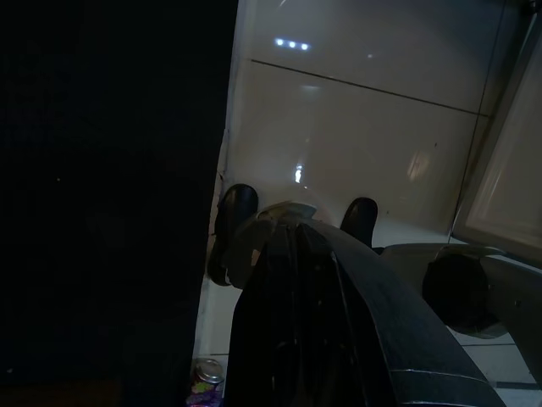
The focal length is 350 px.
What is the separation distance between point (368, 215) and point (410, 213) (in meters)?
0.106

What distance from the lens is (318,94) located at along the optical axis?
62.5cm

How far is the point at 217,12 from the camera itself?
1.798 ft

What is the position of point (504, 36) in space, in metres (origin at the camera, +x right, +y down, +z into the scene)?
(0.455, -0.327, 0.688)

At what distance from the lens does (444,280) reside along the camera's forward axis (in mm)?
381

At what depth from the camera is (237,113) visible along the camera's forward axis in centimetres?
59.3

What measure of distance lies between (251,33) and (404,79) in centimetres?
29.9

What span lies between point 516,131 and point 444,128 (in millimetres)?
123

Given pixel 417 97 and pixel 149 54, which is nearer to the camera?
pixel 149 54

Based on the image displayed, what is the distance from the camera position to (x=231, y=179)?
61.1 cm

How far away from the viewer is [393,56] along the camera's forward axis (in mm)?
640

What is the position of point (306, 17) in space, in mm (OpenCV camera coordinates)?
(52, -316, 593)

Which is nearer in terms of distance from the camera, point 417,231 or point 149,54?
point 149,54

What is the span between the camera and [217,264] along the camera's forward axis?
2.040ft

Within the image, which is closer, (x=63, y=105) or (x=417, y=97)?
(x=63, y=105)

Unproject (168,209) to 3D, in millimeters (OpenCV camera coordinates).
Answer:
(-182, 15, 585)

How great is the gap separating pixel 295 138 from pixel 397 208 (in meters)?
0.260

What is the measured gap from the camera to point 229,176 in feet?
2.000

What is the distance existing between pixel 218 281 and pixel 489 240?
1.701 feet

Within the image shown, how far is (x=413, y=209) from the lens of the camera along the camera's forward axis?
717 millimetres

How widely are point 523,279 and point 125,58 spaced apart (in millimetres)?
576
